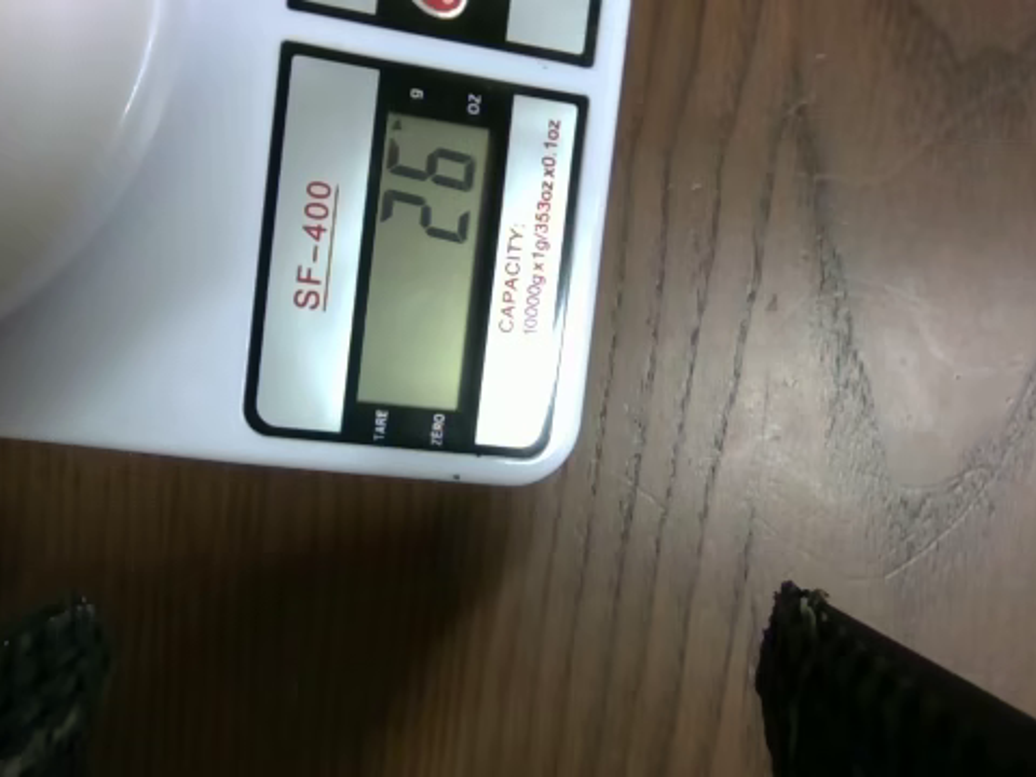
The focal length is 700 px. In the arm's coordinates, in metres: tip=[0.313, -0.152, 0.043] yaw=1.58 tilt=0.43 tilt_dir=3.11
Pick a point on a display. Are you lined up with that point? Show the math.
Display: at (428, 214)
Going straight down, the gripper lands at: (431, 543)
Offset right in the image ≈ -0.001 m
Offset up in the image ≈ 0.065 m
Image right, in the arm's axes = (cos(yaw), sin(yaw)) = (cos(1.58), sin(1.58)) = (-0.009, 1.000)
Image up, in the arm's axes = (-sin(yaw), cos(yaw)) = (-1.000, -0.009)
Move = offset right · image right + offset up · image up = -0.001 · (-0.009, 1.000) + 0.065 · (-1.000, -0.009) = (-0.065, -0.002) m
Target = tip + move = (0.313, -0.152) + (-0.065, -0.002) = (0.248, -0.154) m
Distance to move = √((-0.065)² + (-0.002)²) = 0.065 m
Lined up (within 0.02 m)? 0.065 ≥ 0.02, so no
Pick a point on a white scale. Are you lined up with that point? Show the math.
White scale: at (314, 311)
Going straight down, the gripper lands at: (431, 543)
Offset right in the image ≈ -0.022 m
Offset up in the image ≈ 0.047 m
Image right, in the arm's axes = (cos(yaw), sin(yaw)) = (cos(1.58), sin(1.58)) = (-0.009, 1.000)
Image up, in the arm's axes = (-sin(yaw), cos(yaw)) = (-1.000, -0.009)
Move = offset right · image right + offset up · image up = -0.022 · (-0.009, 1.000) + 0.047 · (-1.000, -0.009) = (-0.047, -0.022) m
Target = tip + move = (0.313, -0.152) + (-0.047, -0.022) = (0.266, -0.174) m
Distance to move = √((-0.047)² + (-0.022)²) = 0.052 m
Lined up (within 0.02 m)? 0.052 ≥ 0.02, so no
